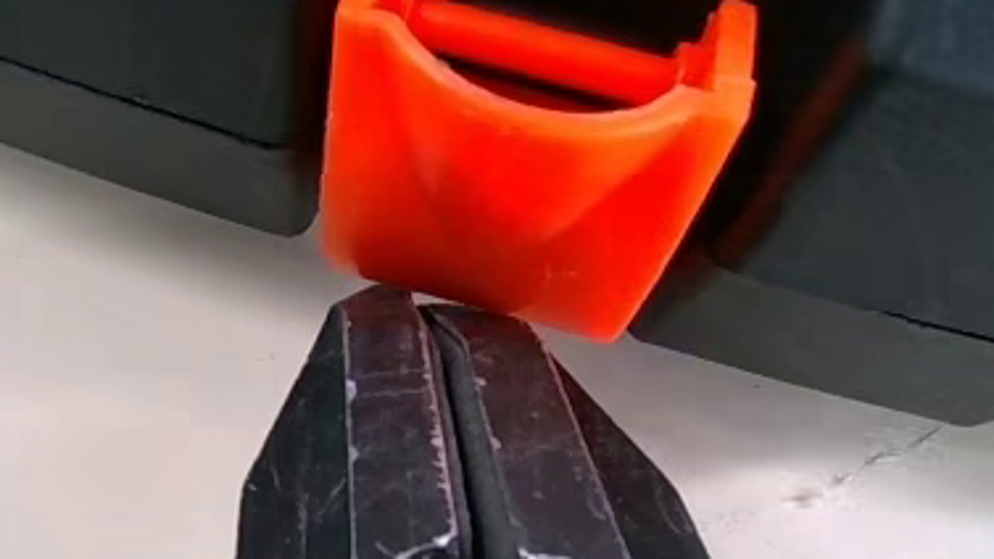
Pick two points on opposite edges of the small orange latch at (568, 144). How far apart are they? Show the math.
Physical span ≈ 2.6 cm
Endpoints: (330, 86), (716, 181)
Span in pixels = √((716 − 330)² + (181 − 86)²) = 398 px
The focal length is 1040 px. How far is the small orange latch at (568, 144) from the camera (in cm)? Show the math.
Depth = focal length × physical span / span in pixels = 1040 × 2.6 / 398 = 6.8 cm
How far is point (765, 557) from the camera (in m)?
0.101
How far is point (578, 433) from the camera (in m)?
0.070
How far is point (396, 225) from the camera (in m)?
0.078
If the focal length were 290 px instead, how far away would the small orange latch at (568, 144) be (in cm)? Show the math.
Depth = focal length × physical span / span in pixels = 290 × 2.6 / 398 = 1.9 cm
